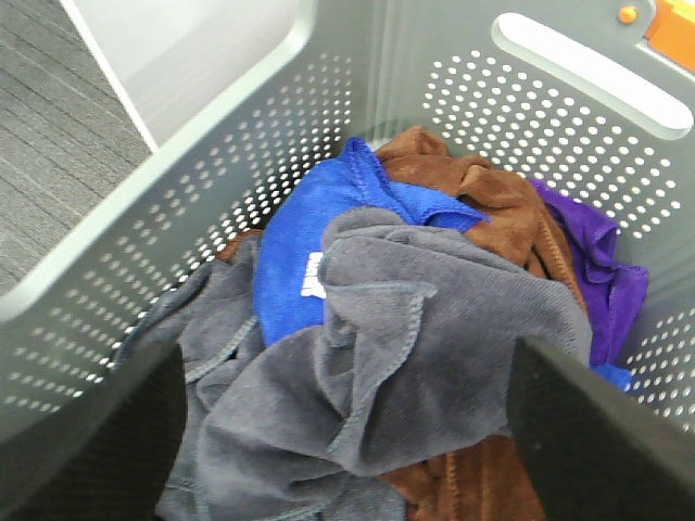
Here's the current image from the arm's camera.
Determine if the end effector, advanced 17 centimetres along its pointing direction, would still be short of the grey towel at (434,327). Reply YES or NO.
NO.
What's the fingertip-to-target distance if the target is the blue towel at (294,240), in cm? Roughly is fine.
About 20 centimetres from the blue towel at (294,240).
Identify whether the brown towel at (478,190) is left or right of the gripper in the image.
Right, I think.
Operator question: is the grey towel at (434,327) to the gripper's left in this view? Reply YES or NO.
NO.
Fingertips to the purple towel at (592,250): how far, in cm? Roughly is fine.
28 centimetres, roughly.
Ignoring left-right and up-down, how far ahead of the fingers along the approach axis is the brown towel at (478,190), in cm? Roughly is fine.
21 centimetres ahead.
